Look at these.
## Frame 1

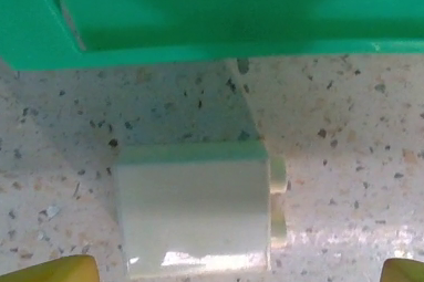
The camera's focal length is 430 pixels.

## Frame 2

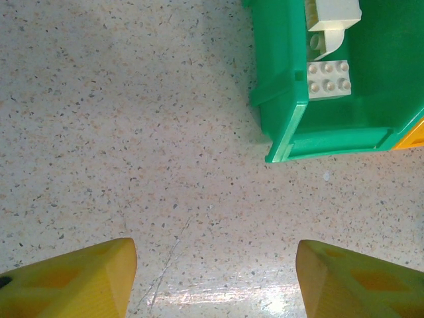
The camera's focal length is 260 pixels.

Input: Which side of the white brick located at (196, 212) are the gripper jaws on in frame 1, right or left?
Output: Right.
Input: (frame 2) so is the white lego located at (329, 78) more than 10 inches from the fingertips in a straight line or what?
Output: No.
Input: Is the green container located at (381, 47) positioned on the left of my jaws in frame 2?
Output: No.
